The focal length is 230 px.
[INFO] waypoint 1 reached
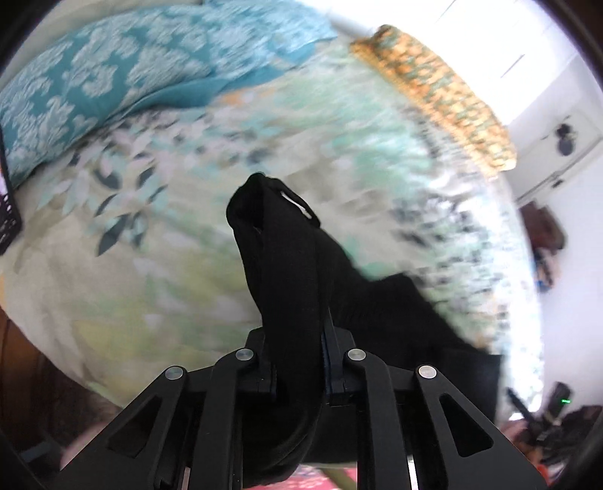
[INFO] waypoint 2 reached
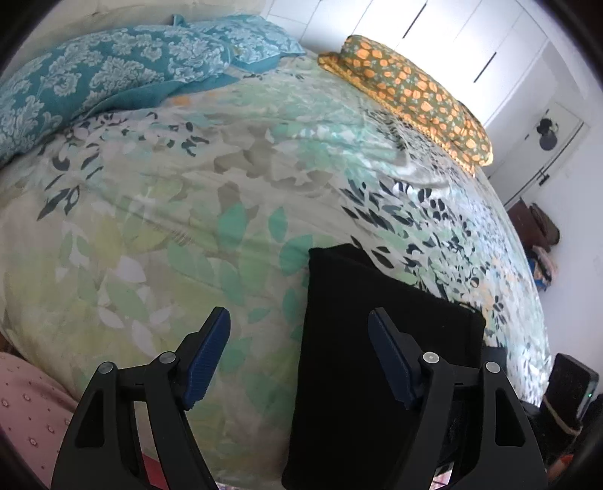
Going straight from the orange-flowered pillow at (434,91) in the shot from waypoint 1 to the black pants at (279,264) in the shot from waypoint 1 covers 1.10 m.
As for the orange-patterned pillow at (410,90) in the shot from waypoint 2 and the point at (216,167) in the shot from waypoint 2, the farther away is the orange-patterned pillow at (410,90) in the shot from waypoint 2.
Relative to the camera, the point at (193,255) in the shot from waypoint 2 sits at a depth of 0.21 m.
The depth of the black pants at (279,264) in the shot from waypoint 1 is 0.10 m.
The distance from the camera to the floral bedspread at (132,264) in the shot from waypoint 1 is 0.19 m.
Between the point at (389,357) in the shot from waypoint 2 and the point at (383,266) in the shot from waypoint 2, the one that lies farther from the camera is the point at (383,266) in the shot from waypoint 2.
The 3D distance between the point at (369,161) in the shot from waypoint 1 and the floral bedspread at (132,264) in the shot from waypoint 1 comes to 0.43 m.
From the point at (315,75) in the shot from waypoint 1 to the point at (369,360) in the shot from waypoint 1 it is 0.69 m.
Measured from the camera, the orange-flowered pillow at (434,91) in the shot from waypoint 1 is 0.71 m away.
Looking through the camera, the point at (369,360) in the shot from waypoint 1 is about 0.07 m away.
